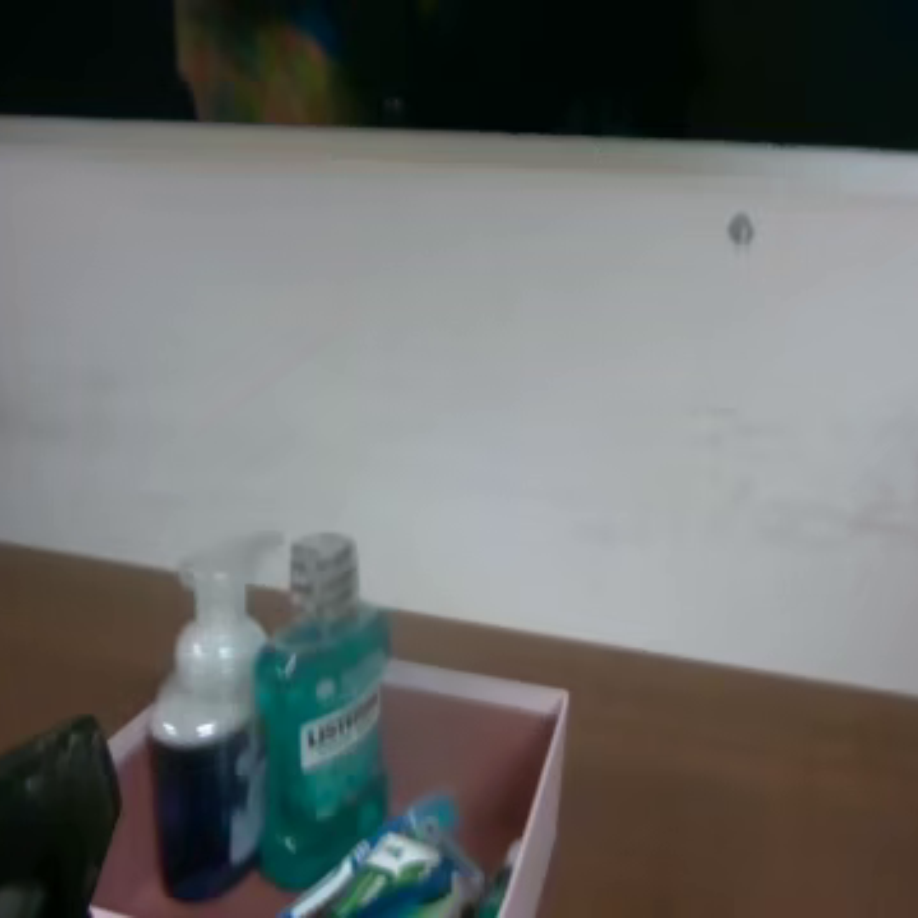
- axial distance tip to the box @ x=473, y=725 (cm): 27.6
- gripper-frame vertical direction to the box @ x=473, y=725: down
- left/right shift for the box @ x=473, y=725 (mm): 24 left
